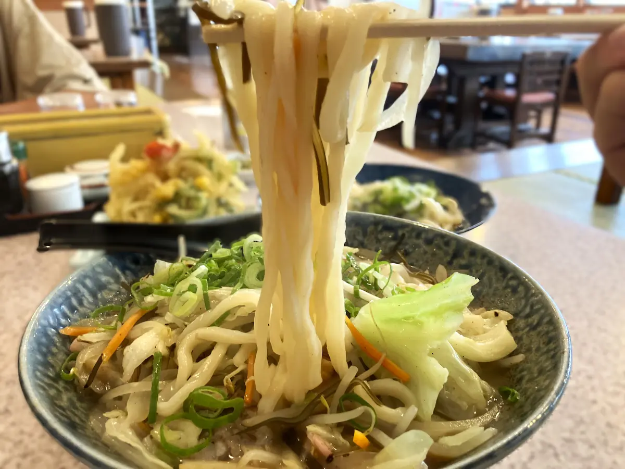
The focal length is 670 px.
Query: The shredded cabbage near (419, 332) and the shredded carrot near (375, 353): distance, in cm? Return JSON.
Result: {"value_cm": 1.9}
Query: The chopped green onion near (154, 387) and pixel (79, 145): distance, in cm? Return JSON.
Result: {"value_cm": 38.8}
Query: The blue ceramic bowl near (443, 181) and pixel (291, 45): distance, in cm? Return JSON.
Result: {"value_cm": 29.3}
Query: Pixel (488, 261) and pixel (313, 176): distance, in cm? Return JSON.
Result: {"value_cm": 10.2}
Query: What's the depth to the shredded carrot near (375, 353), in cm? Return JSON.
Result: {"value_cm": 26.1}
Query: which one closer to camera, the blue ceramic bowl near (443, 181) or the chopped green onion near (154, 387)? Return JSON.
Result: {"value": "chopped green onion"}
